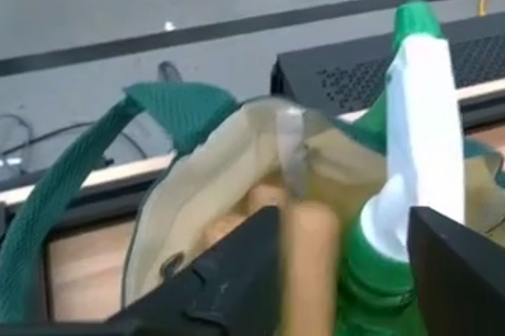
Ignoring left and right, is the spray bottle @ (422, 130) up or down from the wooden handle @ (306, 302) in the picture? Answer: Up
Which side of the frame should the spray bottle @ (422, 130) be slid toward to align with the gripper? Answer: Left
If we drive the gripper forward 2 cm, do the fingertips stop short of the point where they'd be even with the spray bottle @ (422, 130)? Answer: Yes
Please say whether the wooden handle @ (306, 302) appears left or right of the spray bottle @ (422, 130) in the photo. Answer: Left
